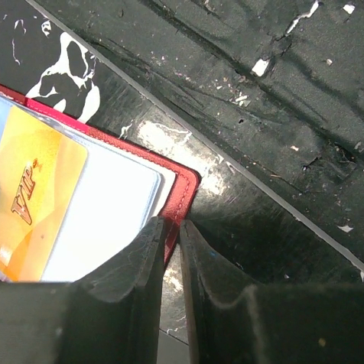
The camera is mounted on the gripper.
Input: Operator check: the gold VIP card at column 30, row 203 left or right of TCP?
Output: left
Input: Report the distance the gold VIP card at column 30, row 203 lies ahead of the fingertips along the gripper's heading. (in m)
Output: 0.019
